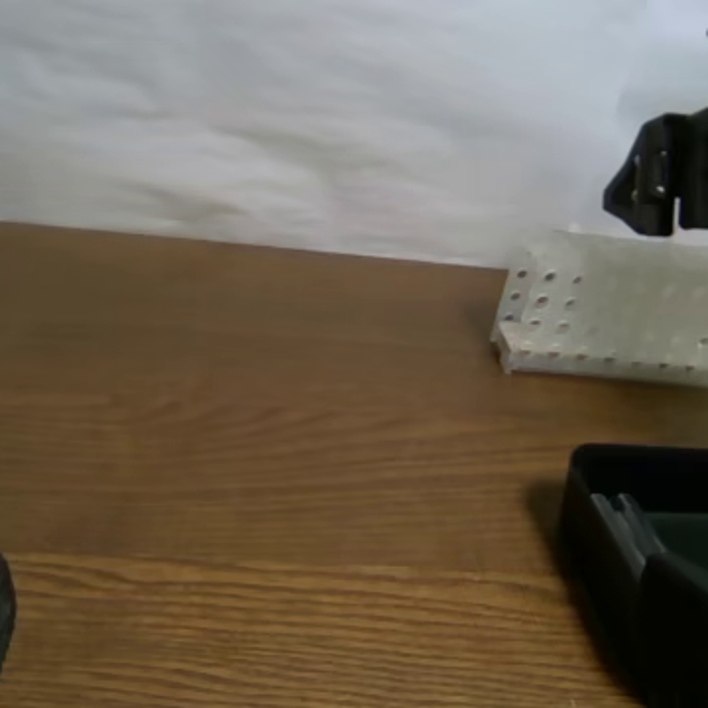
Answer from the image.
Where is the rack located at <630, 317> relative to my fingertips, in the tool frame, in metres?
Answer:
right by 0.217, down by 0.107, forward by 0.365
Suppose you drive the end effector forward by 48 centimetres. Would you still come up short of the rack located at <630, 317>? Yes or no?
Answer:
no
